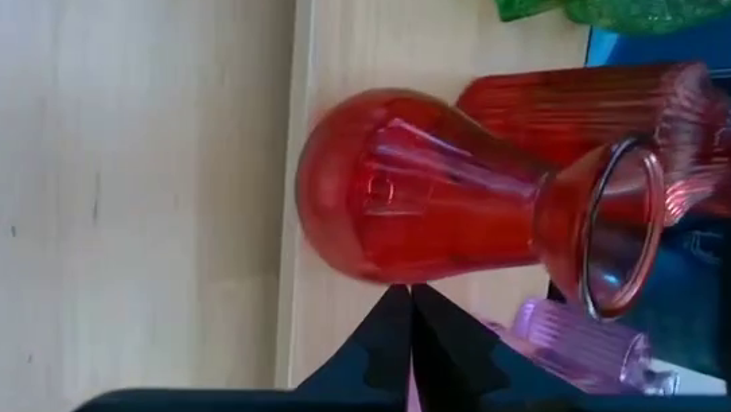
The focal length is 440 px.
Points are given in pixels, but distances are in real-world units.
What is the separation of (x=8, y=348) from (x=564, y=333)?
259 mm

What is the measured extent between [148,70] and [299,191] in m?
0.07

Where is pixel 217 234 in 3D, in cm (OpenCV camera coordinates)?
(-6.5, 1.3, 19.0)

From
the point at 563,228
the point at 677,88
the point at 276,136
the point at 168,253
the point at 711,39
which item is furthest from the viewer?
the point at 711,39

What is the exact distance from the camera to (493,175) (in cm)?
11.8

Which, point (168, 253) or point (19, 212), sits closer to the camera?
point (19, 212)

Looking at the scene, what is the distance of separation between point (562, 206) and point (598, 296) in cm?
2.3

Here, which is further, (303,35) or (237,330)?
(237,330)

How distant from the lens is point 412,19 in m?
0.18

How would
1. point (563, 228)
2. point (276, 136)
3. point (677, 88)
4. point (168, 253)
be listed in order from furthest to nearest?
1. point (276, 136)
2. point (168, 253)
3. point (677, 88)
4. point (563, 228)

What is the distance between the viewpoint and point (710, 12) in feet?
0.68

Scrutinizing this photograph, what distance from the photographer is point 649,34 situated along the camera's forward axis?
0.738 feet

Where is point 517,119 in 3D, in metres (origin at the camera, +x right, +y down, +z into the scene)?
(0.062, -0.035, 0.178)

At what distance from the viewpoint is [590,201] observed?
0.324 ft

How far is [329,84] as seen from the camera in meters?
0.16

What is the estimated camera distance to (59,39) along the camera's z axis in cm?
14.6

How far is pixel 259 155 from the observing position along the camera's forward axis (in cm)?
19.6

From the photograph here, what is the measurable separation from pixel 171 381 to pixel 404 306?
0.15 m

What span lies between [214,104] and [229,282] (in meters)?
0.08

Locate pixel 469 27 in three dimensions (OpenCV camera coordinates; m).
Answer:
(0.047, -0.081, 0.202)

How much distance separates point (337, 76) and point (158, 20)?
0.07m

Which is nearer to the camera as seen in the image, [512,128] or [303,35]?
[303,35]

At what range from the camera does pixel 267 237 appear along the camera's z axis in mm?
205
